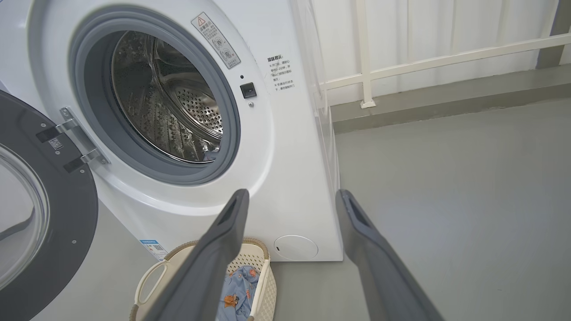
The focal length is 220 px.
(1) Tell me the distance from the viewpoint to the point at (x=61, y=17). Use mm. Just the number.
Solution: 318
(2) The point at (x=520, y=73) — depth (mm)? Just the number.
Solution: 1041
(3) quick q: the point at (x=282, y=262) under 1000 mm from the cam?
Solution: yes
(4) Report the point-to-point distance between the point at (x=454, y=302) and the point at (x=366, y=126). Use mm. Just the number.
Solution: 785
(5) Can you measure the point at (x=520, y=73) to the point at (x=317, y=120) (mm)? Just the number.
Solution: 1366
(6) Does the point at (x=317, y=120) or the point at (x=73, y=249) sit farther from the camera?
Solution: point at (x=73, y=249)
(7) At what distance from the camera does the point at (x=454, y=302) appear (mm)? Just the number.
Solution: 404
